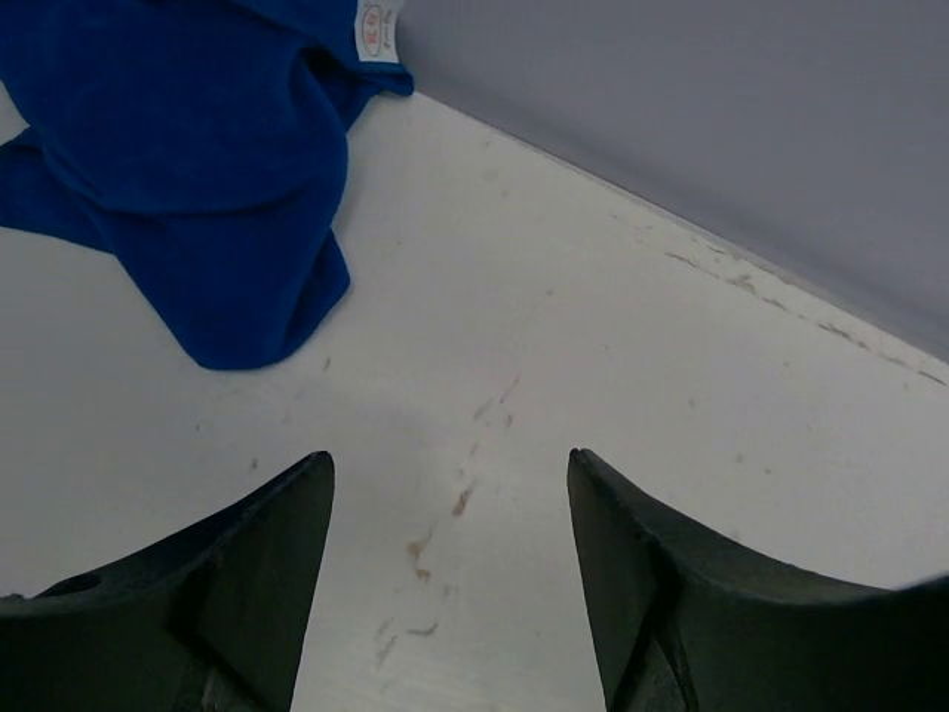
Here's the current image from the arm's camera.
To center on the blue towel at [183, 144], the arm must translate left.
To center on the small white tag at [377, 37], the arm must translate left.
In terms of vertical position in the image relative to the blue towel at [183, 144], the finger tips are further down.
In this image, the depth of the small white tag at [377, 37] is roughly 29.4 cm.
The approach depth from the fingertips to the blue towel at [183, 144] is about 17.2 cm.
